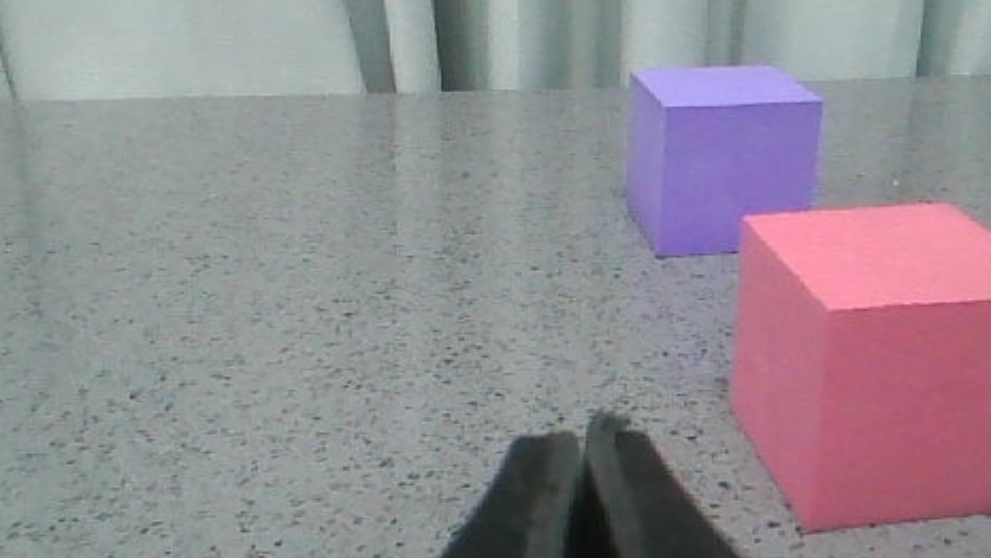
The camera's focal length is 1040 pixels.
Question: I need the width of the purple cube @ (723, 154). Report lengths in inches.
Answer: 3.1 inches, roughly.

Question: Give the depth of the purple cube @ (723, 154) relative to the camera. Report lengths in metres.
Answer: Roughly 0.389 metres.

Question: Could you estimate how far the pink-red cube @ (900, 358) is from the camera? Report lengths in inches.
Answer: It's roughly 9.2 inches from the lens.

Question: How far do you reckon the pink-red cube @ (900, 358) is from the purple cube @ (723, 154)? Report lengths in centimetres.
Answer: Looks like 16.7 centimetres.

